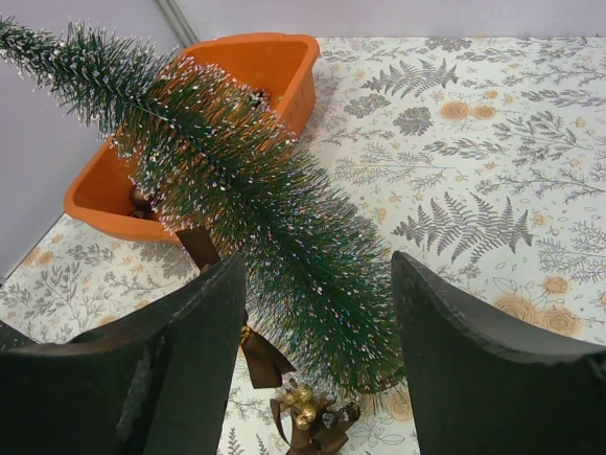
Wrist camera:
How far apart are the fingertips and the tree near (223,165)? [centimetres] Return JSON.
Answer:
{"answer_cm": 10.1}
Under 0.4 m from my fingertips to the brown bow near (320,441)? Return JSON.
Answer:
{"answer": true}
